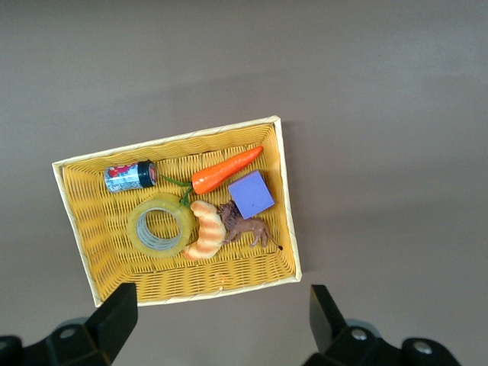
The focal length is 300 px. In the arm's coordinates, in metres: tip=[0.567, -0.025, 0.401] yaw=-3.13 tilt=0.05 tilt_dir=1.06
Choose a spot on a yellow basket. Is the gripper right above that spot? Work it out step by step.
Yellow basket: at (239, 268)
Where the gripper would land: (242, 186)
Offset right in the picture ≈ -0.009 m
Offset up in the picture ≈ -0.166 m
Picture right, in the arm's axes = (cos(yaw), sin(yaw)) = (cos(-3.13), sin(-3.13)) = (-1.000, -0.012)
Picture up, in the arm's axes = (-sin(yaw), cos(yaw)) = (0.012, -1.000)
Move = offset right × picture right + offset up × picture up = -0.009 × (-1.000, -0.012) + (-0.166) × (0.012, -1.000) = (0.007, 0.166) m
Goal = tip + move = (0.567, -0.025) + (0.007, 0.166) = (0.574, 0.141) m
Length of the move = √(0.007² + 0.166²) = 0.166 m
Lined up (within 0.02 m)? 0.166 ≥ 0.02, so no
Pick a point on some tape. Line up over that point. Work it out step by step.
Tape: at (155, 247)
Where the gripper would land: (242, 186)
Offset right in the picture ≈ -0.162 m
Offset up in the picture ≈ -0.114 m
Picture right, in the arm's axes = (cos(yaw), sin(yaw)) = (cos(-3.13), sin(-3.13)) = (-1.000, -0.012)
Picture up, in the arm's axes = (-sin(yaw), cos(yaw)) = (0.012, -1.000)
Move = offset right × picture right + offset up × picture up = -0.162 × (-1.000, -0.012) + (-0.114) × (0.012, -1.000) = (0.161, 0.116) m
Goal = tip + move = (0.567, -0.025) + (0.161, 0.116) = (0.728, 0.091) m
Length of the move = √(0.161² + 0.116²) = 0.198 m
Lined up to begin with (within 0.02 m)? 0.198 ≥ 0.02, so no
